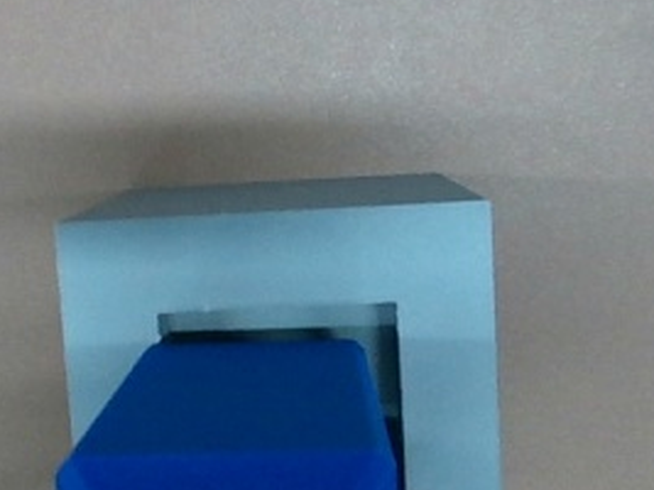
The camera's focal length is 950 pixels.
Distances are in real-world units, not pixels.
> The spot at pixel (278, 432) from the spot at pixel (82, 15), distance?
170 mm
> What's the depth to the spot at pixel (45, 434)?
281 mm
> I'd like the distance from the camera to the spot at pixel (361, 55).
267 mm
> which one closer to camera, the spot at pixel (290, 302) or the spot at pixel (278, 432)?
The spot at pixel (278, 432)
